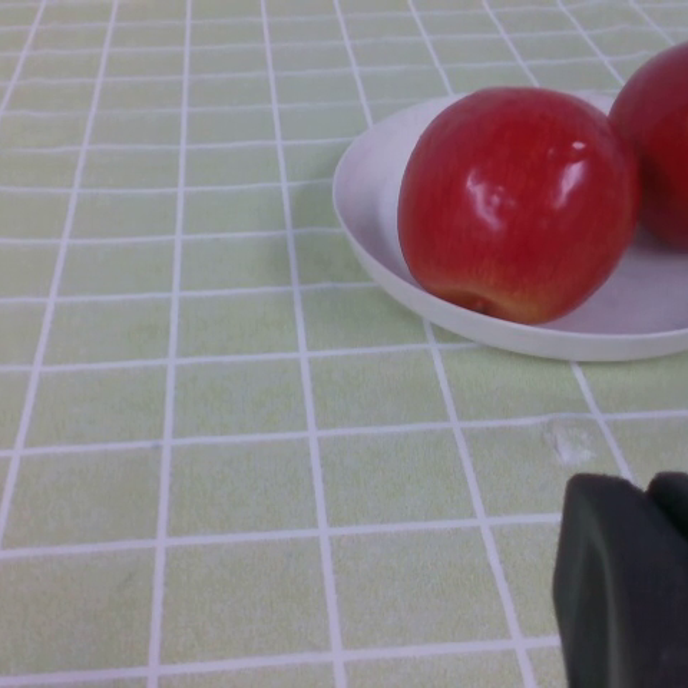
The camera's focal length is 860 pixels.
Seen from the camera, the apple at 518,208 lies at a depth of 27.7 cm.
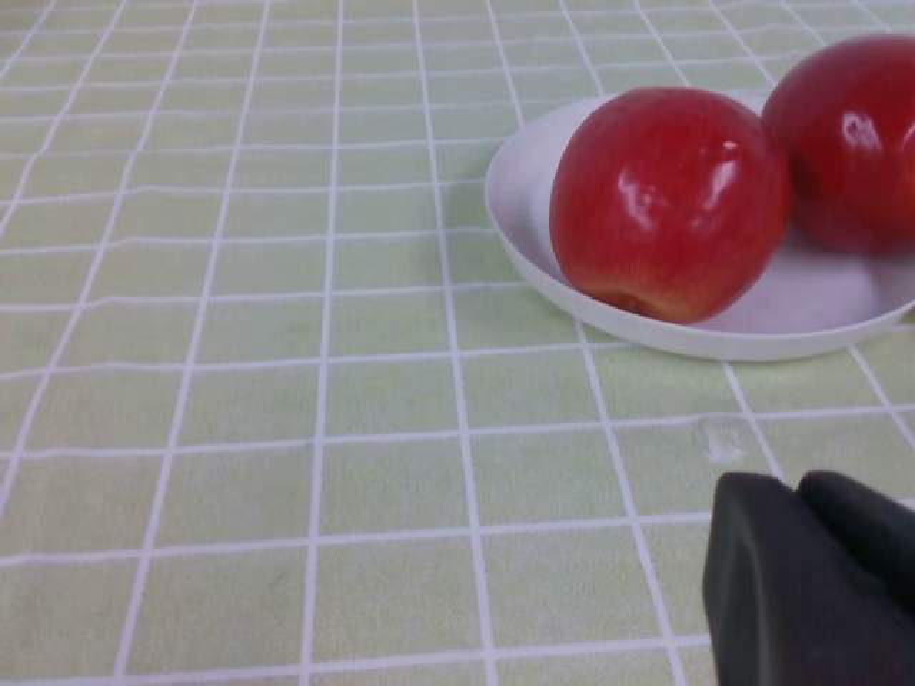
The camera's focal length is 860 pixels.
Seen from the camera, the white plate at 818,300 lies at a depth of 33.3 cm.
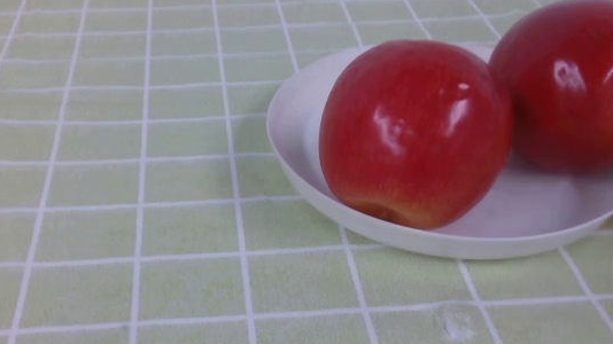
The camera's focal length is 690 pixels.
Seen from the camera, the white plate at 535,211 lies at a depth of 33.2 cm.
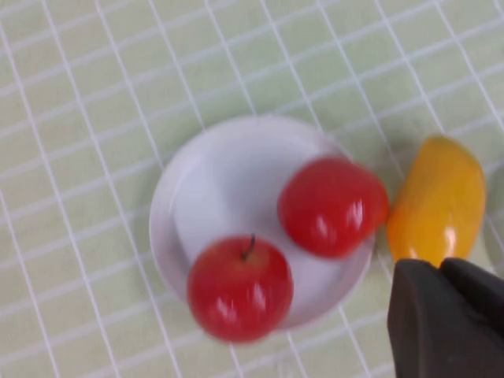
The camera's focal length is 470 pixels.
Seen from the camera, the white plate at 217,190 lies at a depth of 41.7 cm.
